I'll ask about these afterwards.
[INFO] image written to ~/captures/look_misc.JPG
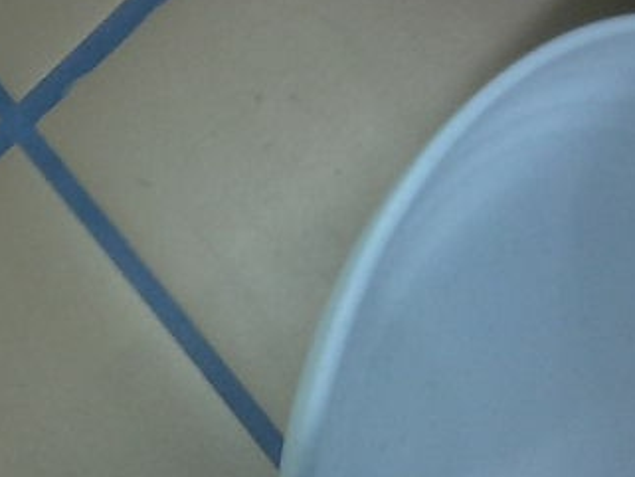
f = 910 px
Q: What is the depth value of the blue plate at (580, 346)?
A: 0.210m
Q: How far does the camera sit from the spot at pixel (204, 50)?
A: 0.304m
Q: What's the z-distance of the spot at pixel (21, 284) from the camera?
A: 0.336m
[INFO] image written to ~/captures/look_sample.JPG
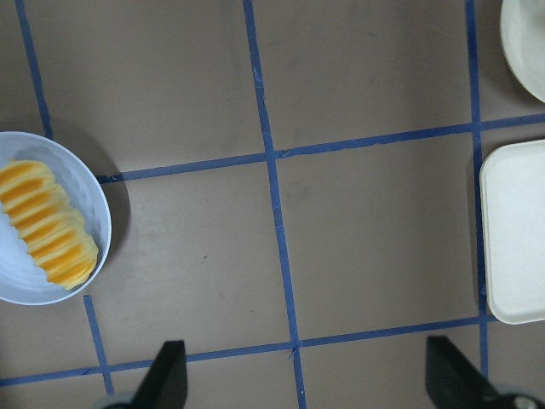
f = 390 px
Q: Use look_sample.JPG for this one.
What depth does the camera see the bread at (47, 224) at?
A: 0.424m
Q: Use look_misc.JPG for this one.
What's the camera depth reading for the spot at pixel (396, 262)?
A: 0.179m
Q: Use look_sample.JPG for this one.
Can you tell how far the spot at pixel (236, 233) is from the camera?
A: 0.474m
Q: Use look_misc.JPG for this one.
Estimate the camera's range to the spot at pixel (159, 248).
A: 0.322m
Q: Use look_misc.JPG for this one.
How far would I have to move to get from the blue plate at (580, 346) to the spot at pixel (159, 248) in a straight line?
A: 0.161m
